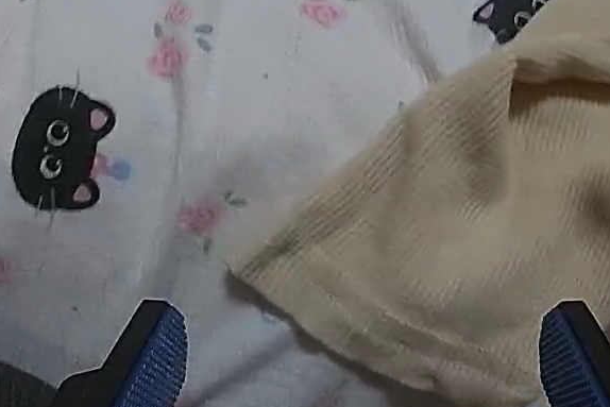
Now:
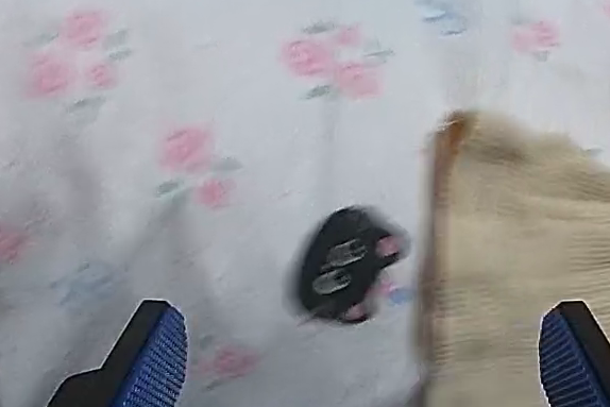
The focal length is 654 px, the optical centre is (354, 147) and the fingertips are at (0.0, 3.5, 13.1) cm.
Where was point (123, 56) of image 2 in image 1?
out of view
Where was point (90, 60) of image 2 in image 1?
out of view
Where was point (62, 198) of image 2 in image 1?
out of view
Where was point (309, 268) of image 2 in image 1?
[31, 158]
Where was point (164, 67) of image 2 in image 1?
out of view
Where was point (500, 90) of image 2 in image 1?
out of view
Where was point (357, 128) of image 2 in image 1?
[59, 16]
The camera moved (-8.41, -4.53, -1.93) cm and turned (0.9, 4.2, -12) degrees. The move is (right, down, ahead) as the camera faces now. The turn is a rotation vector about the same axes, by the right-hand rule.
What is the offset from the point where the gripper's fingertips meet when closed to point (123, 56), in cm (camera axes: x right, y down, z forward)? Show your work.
Match in image 1: out of view, so can't triangulate
Depth ≈ 15.9 cm
Right of the camera ≈ -5.9 cm
Down from the camera ≈ -2.3 cm
Offset = (right, down, depth) - fingertips = (-5.9, -2.3, 15.9) - (0.0, 3.5, 13.1) = (-5.9, -5.8, 2.8) cm
Between the fingers? no
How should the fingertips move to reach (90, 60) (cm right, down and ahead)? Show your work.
Match in image 1: out of view, so can't triangulate
Depth ≈ 15.5 cm
Right of the camera ≈ -6.7 cm
Down from the camera ≈ -2.2 cm
Offset = (right, down, depth) - fingertips = (-6.7, -2.2, 15.5) - (0.0, 3.5, 13.1) = (-6.7, -5.7, 2.4) cm
Between the fingers? no
